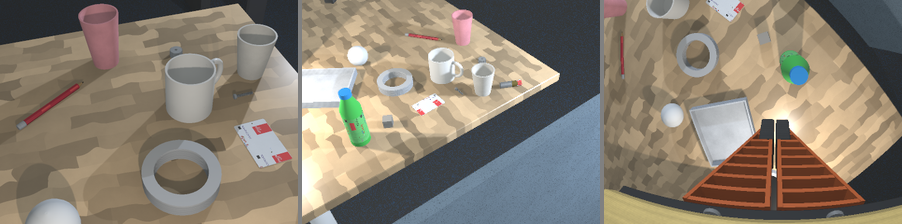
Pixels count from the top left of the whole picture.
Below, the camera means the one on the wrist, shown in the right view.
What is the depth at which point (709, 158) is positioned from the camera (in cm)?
57.9

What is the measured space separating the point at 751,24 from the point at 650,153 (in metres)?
0.549

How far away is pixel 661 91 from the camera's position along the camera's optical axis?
0.527 meters

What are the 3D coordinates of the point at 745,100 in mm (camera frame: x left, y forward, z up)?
(19, 483, 29)

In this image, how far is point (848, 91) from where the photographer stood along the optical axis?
471mm

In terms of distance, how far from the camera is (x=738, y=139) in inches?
21.92

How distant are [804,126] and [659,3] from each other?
1.680 ft

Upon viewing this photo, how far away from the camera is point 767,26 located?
1.413 ft

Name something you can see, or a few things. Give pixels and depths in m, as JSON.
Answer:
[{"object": "card", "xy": [724, 3], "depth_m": 0.417}, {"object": "tray", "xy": [723, 127], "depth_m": 0.547}, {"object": "cube", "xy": [763, 38], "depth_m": 0.419}, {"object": "ball", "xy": [671, 115], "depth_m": 0.484}, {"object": "bottle", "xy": [796, 72], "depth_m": 0.300}]

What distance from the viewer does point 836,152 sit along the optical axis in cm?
55.0

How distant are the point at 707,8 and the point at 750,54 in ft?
0.528

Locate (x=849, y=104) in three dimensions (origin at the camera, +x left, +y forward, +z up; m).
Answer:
(-0.264, 0.486, 0.017)

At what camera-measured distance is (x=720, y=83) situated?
49.9 centimetres

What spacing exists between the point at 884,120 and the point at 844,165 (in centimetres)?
19.7

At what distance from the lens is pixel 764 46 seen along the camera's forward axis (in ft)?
1.478
